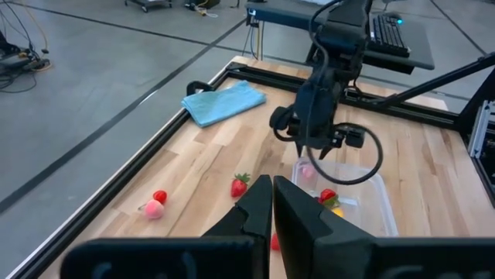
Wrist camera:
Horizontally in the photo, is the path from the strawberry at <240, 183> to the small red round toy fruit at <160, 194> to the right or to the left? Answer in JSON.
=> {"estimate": "left"}
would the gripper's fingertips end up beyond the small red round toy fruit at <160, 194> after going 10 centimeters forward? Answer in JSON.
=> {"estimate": false}
